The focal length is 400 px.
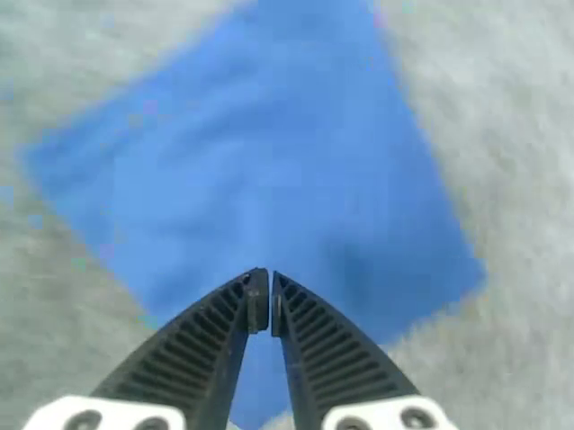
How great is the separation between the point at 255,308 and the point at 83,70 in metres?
0.14

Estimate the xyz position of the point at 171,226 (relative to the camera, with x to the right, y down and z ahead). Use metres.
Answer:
(-0.056, 0.005, 0.197)

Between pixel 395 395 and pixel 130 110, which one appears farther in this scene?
pixel 130 110

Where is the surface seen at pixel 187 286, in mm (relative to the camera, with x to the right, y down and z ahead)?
(-50, 36, 204)

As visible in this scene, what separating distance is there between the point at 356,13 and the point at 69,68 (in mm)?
129

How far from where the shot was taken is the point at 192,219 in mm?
197

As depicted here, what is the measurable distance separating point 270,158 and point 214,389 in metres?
0.13

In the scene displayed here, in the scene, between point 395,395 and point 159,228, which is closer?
point 395,395

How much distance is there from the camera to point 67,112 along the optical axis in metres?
0.18

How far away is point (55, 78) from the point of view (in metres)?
0.18

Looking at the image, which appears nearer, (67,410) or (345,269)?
(67,410)

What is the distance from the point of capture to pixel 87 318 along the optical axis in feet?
0.67

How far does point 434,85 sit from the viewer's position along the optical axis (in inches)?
7.58

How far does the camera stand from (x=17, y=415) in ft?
0.68

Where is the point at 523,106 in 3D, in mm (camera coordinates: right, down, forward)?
(116, -53, 198)

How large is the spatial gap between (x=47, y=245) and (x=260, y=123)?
11.6cm

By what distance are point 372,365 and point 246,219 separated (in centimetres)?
12.0

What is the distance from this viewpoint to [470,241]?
211 millimetres

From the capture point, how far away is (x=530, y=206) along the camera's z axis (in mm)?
209

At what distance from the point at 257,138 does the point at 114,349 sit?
12.9cm

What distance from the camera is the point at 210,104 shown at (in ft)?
0.61
